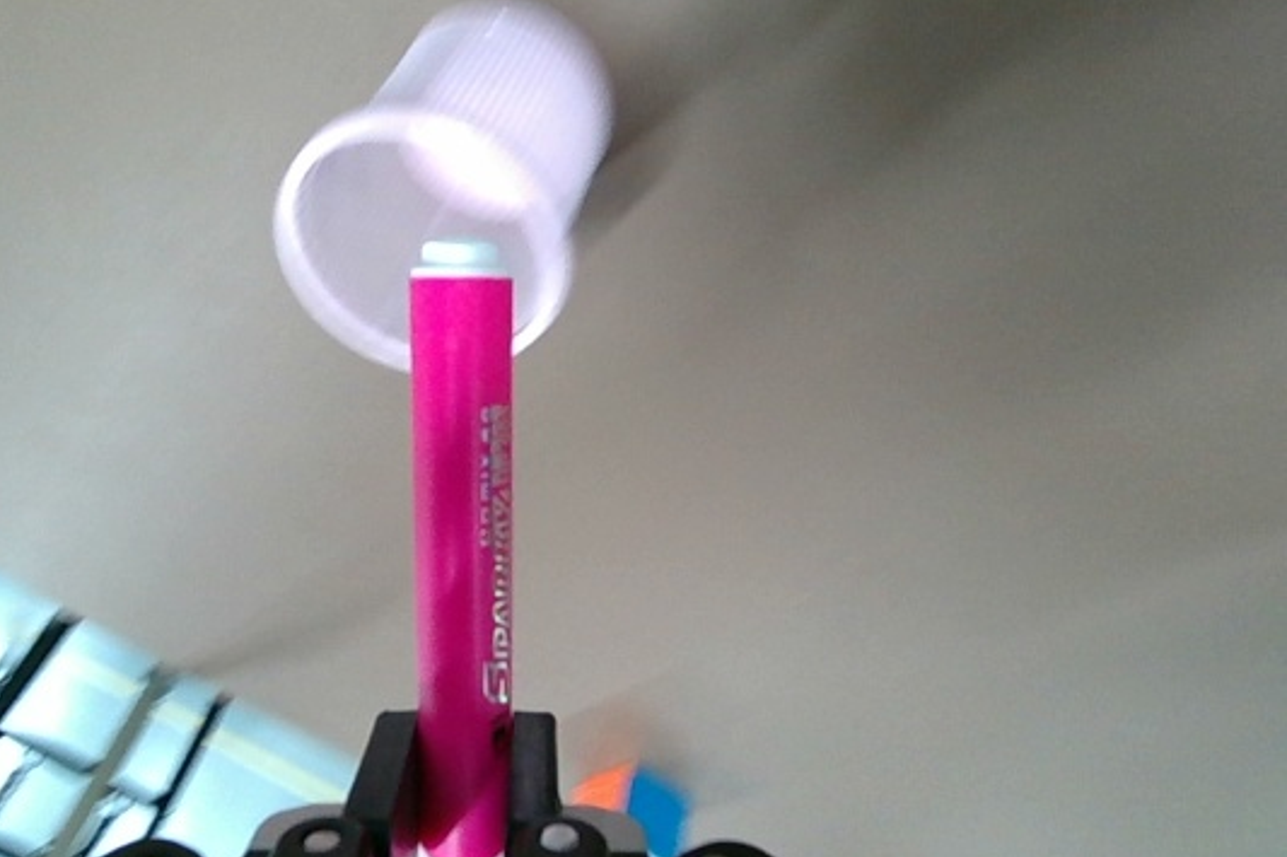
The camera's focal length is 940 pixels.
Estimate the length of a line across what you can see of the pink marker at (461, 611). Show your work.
True size ≈ 1.4 cm
Edges: (418, 611), (510, 611)
Size in the image = 510 − 418 = 92 px
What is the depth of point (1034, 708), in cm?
53.0
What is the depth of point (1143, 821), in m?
0.59
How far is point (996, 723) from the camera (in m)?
0.55
